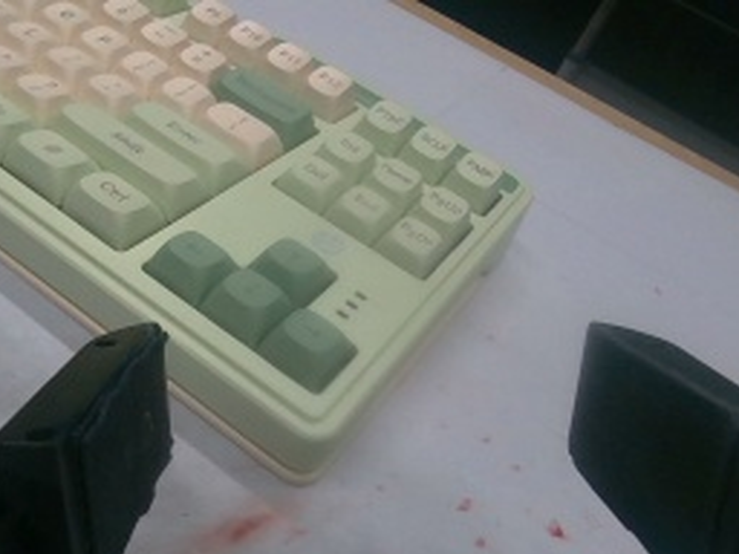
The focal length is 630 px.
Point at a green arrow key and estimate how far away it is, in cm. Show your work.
Location: (252, 295)
Opposite edges: (223, 281), (270, 328)
Size in the image = √((270 − 223)² + (328 − 281)²) = 66 px
Physical size ≈ 1.7 cm
Depth = focal length × physical size ÷ size in the image = 630 × 1.7 ÷ 66 = 16.2 cm
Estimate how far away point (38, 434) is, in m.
0.068
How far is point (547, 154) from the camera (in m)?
0.342
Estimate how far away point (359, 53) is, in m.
0.358
